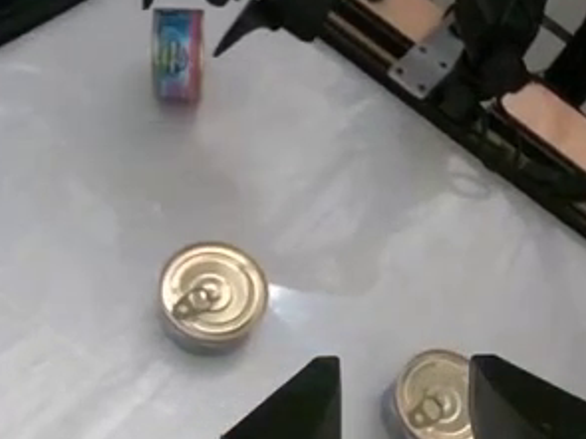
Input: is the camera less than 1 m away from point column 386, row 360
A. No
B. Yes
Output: B.
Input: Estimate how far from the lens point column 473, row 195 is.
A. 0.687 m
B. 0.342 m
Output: A.
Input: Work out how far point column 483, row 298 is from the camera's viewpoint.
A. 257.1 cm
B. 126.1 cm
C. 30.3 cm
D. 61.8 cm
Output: D.
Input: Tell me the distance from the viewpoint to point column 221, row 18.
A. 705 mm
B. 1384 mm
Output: A.
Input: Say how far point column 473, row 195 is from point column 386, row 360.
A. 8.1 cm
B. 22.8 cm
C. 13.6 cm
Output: B.
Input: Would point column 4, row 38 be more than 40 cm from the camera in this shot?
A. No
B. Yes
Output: B.
